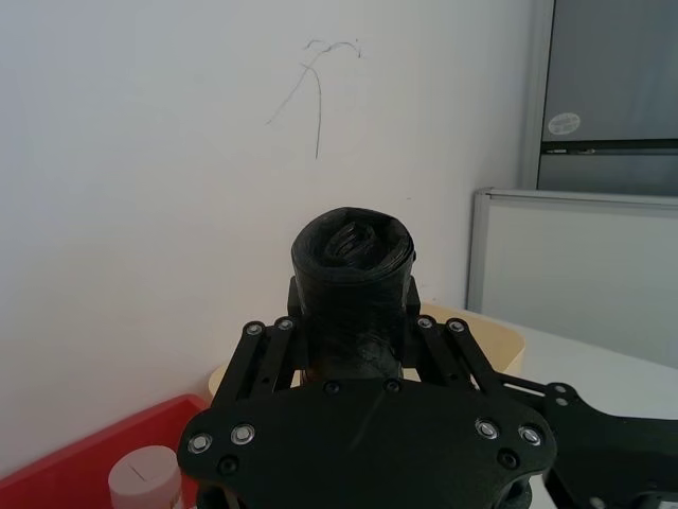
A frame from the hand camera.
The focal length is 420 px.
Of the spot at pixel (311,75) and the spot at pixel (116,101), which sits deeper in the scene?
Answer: spot at pixel (311,75)
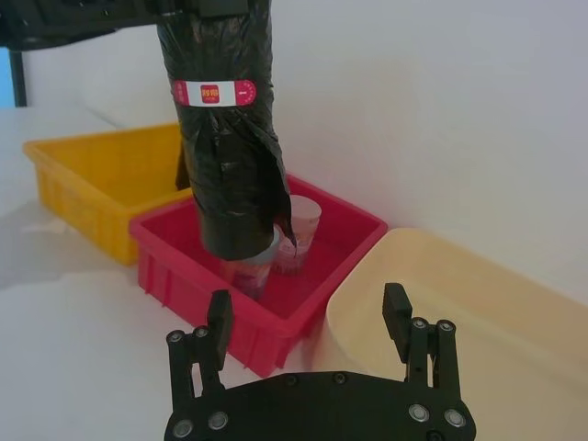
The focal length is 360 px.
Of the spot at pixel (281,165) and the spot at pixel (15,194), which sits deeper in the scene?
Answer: spot at pixel (15,194)
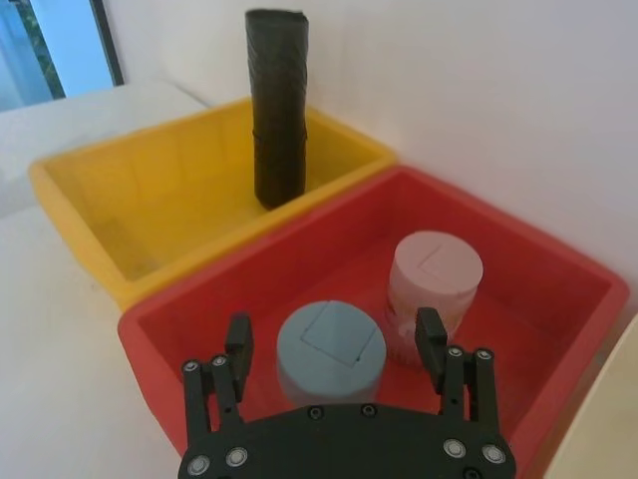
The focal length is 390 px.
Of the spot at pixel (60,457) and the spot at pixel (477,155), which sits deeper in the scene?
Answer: spot at pixel (477,155)
